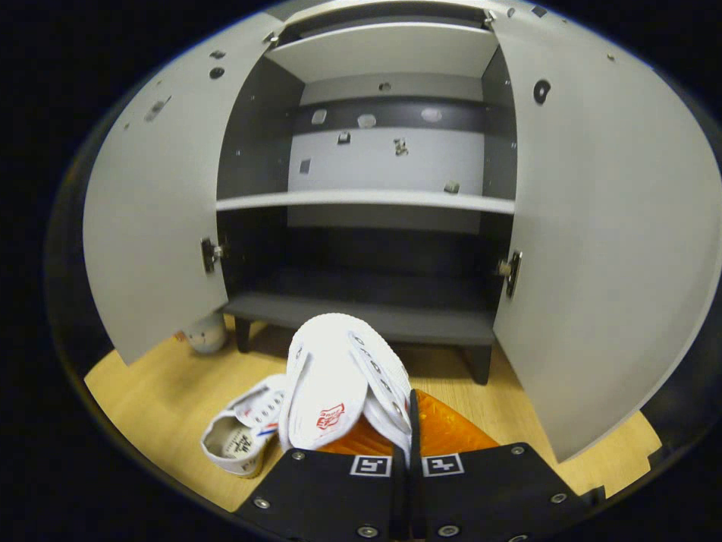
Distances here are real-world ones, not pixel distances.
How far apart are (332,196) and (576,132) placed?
288 millimetres

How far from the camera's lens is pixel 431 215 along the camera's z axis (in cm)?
51.7

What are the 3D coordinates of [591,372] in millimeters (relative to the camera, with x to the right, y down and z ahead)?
(166, 87, 101)

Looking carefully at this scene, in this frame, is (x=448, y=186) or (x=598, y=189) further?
(x=448, y=186)

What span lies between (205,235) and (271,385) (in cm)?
28.6

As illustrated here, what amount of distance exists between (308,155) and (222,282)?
0.420m

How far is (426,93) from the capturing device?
0.445m

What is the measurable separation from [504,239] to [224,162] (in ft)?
1.679

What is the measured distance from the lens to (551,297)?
17.7 cm

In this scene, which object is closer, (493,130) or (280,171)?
(493,130)

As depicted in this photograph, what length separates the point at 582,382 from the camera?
108mm

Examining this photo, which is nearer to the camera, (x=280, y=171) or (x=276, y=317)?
(x=276, y=317)

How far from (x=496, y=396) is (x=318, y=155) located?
2.350 feet

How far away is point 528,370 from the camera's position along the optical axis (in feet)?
0.651

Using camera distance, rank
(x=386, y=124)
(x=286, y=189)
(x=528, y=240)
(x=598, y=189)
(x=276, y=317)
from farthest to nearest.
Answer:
(x=286, y=189) > (x=386, y=124) > (x=276, y=317) > (x=528, y=240) > (x=598, y=189)

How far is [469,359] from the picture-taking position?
402mm

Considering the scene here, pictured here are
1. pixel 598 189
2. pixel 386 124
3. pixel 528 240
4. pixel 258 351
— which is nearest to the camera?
pixel 598 189

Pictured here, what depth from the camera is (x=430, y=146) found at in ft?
1.625

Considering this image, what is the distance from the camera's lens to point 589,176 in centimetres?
11.0

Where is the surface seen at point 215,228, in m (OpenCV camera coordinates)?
(-0.261, -0.084, 0.368)

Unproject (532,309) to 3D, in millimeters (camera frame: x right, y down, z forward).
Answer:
(186, 48, 214)

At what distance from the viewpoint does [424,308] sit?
371 millimetres

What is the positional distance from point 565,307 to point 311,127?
69.4 centimetres
